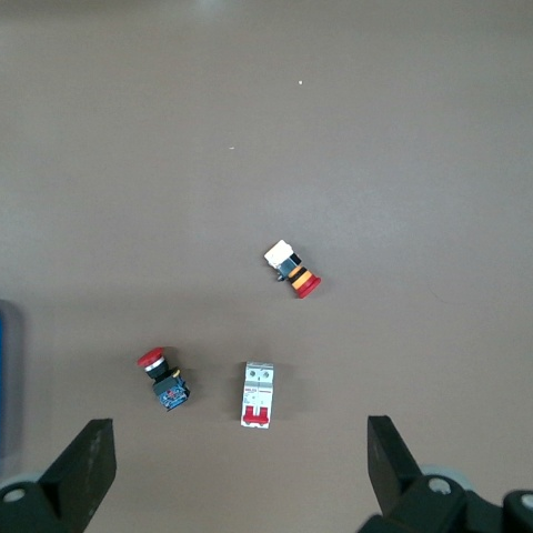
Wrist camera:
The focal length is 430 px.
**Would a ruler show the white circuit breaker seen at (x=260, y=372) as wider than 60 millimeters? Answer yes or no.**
no

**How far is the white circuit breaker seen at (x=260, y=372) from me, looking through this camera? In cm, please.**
around 55 centimeters

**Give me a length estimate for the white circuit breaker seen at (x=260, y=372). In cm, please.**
around 8 centimeters

